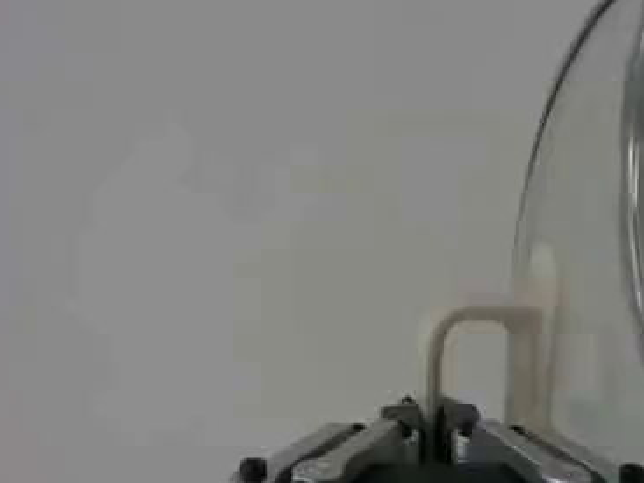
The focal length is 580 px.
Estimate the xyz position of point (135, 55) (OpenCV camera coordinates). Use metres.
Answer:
(-0.151, -0.154, 0.511)

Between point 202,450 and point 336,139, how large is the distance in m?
0.294

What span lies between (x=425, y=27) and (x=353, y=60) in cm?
6.7

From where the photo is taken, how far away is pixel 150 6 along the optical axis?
50.5 cm

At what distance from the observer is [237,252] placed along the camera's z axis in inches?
20.41

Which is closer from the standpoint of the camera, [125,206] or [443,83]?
[443,83]

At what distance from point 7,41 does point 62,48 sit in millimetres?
48

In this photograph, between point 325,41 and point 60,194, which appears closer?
point 325,41

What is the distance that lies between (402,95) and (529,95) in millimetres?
105

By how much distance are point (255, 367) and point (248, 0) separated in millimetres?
308

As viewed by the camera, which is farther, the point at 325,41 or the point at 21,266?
the point at 21,266

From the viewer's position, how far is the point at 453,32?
484 mm

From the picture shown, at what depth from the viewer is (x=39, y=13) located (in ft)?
1.716

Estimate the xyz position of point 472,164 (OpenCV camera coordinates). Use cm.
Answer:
(12.8, -6.5, 48.0)

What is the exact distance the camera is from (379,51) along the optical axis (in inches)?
19.45

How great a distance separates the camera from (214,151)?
0.513 m

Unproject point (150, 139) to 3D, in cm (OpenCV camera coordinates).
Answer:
(-14.3, -8.6, 51.9)

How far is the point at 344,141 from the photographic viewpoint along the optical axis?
501 millimetres

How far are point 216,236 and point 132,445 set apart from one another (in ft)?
0.653

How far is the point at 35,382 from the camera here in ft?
1.783

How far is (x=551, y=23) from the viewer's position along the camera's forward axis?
46.5 cm
